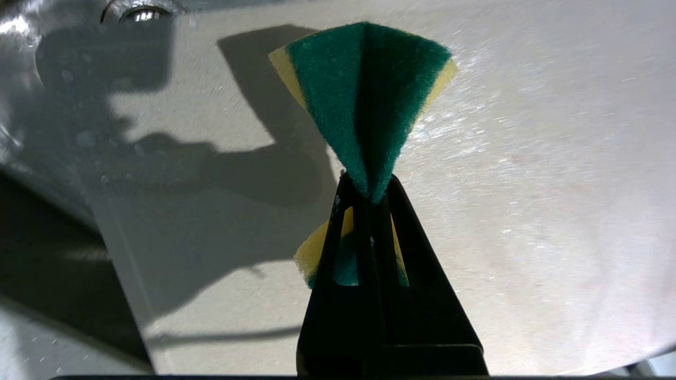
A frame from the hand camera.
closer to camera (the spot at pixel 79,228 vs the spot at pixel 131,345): The spot at pixel 131,345
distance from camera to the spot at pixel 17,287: 27 cm
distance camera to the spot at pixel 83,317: 30 cm
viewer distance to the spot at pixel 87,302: 32 cm
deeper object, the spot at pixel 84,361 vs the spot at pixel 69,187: The spot at pixel 69,187
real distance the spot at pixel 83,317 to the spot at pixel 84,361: 4 cm
